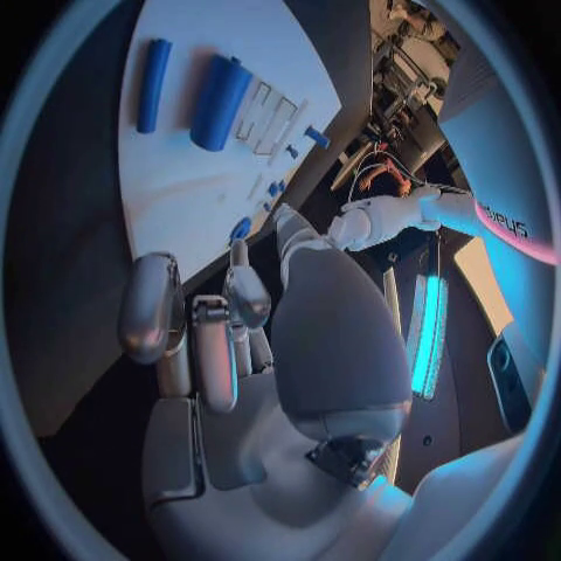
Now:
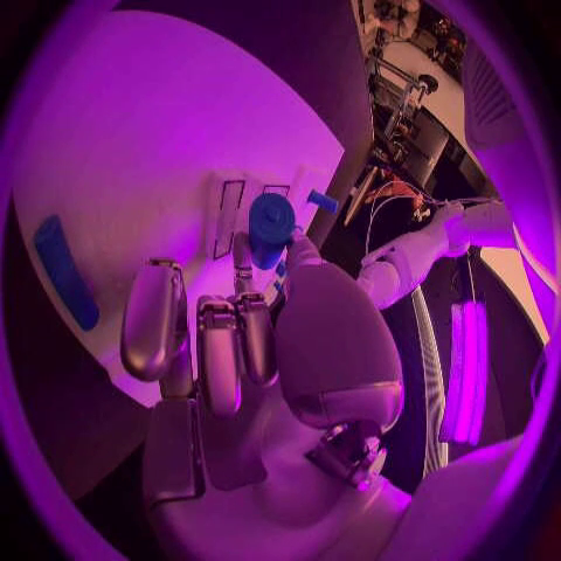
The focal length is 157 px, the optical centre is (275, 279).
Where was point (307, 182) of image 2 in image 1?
[309, 115]
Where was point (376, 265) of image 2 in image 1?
[353, 211]
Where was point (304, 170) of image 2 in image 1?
[307, 105]
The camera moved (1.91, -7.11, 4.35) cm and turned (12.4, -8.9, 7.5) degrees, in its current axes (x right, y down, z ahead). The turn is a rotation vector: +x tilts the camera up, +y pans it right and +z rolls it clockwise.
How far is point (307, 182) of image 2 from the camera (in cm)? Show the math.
In image 1: (309, 115)
Lens distortion: too large to triangulate
Depth: about 20.7 cm
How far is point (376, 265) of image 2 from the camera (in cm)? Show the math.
In image 1: (353, 211)
Lens distortion: too large to triangulate
Depth: about 30.3 cm
